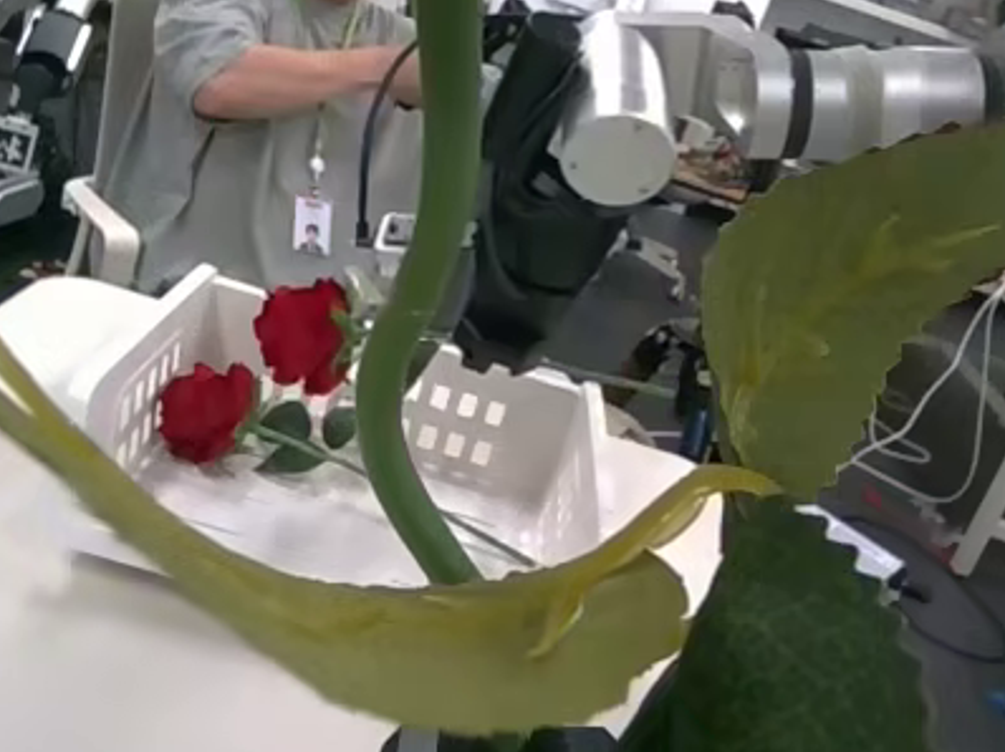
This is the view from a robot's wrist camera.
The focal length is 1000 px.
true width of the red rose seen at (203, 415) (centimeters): 6.5
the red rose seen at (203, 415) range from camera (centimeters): 74.9
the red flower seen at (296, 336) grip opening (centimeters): 6.2
